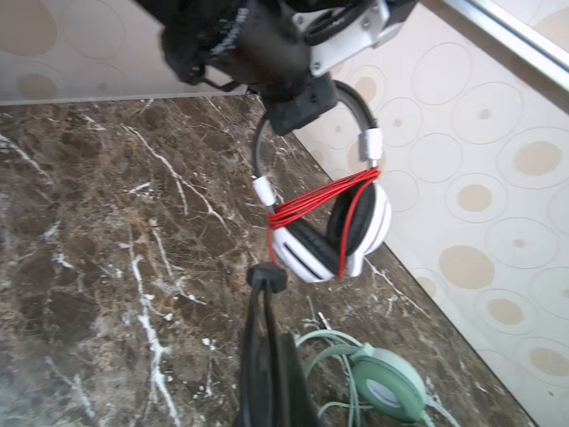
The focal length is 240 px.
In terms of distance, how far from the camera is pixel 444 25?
1.511ft

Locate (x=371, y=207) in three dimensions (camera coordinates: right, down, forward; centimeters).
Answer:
(9.8, -0.6, 27.4)

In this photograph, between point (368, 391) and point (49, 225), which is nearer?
point (49, 225)

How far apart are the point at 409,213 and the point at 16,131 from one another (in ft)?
2.642

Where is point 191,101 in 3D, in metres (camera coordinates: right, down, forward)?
(-0.243, -0.272, 0.610)

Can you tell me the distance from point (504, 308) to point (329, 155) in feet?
1.736

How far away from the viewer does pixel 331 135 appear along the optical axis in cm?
69.2

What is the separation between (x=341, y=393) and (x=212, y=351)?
21.8 cm

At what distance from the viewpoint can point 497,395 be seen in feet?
1.737

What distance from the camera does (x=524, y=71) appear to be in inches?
16.28

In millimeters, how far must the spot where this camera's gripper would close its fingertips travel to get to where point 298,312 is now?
355

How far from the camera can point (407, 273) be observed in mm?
614

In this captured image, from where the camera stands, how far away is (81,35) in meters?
0.440

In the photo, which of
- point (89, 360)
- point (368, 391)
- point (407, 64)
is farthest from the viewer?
point (407, 64)

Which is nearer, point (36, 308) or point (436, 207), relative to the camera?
point (36, 308)

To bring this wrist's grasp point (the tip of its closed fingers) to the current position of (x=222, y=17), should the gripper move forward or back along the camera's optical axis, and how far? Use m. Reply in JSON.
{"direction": "forward", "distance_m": 0.028}

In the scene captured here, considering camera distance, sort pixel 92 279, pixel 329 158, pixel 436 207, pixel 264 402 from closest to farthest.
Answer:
pixel 264 402, pixel 92 279, pixel 436 207, pixel 329 158

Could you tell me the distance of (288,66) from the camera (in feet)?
0.592

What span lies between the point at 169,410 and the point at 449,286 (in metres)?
0.635

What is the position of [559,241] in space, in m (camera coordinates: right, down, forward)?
(0.501, 0.047, 0.453)

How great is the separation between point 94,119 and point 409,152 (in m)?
0.679

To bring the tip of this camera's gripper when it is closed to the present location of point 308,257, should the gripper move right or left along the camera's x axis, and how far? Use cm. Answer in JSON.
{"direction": "right", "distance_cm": 3.2}

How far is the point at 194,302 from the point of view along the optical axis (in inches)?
14.22

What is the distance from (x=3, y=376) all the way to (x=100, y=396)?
9.5 cm

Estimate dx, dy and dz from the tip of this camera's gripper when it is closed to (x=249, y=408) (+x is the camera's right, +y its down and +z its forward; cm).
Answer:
(-0.5, -0.3, -3.4)

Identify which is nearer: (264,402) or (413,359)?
(264,402)

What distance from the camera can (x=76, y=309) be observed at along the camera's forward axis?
0.297m
